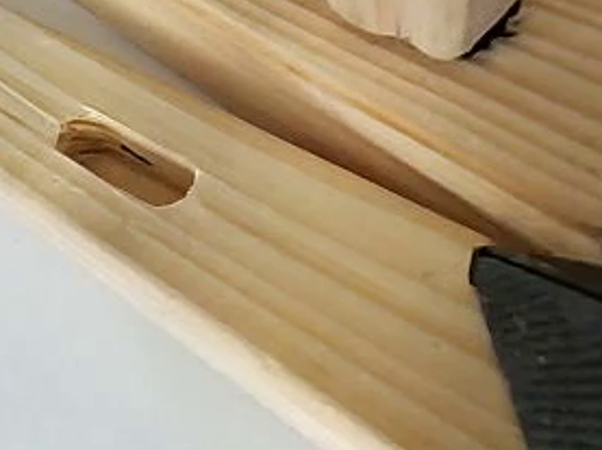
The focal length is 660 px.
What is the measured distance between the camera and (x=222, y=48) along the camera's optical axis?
0.440 ft

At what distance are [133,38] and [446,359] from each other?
4.20 inches

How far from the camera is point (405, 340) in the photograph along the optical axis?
0.342 feet

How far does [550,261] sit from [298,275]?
39 millimetres

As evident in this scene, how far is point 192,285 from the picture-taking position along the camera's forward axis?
0.109 m

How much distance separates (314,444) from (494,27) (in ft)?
0.251

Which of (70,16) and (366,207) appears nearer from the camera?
(366,207)

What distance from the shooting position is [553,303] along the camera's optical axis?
0.081 metres

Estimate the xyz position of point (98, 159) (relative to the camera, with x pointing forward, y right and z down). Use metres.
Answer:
(0.131, -0.041, -0.013)

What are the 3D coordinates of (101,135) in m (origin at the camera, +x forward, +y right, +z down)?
(0.130, -0.041, -0.018)

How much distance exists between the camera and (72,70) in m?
0.134

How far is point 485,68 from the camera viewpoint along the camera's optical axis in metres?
0.117

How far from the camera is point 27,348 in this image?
0.384ft

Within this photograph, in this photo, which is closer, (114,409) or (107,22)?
(114,409)

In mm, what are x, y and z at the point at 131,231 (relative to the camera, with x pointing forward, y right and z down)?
(115, -30, 1)

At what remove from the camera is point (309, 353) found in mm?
103

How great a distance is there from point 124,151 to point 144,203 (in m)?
0.017

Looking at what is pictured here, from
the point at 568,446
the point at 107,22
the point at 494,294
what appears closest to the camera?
the point at 568,446

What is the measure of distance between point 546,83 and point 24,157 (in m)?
0.094

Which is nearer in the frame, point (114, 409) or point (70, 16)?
point (114, 409)

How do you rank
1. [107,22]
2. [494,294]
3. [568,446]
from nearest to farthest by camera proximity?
1. [568,446]
2. [494,294]
3. [107,22]

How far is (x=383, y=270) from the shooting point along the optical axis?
0.110 meters

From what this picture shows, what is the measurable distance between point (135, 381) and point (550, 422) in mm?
65
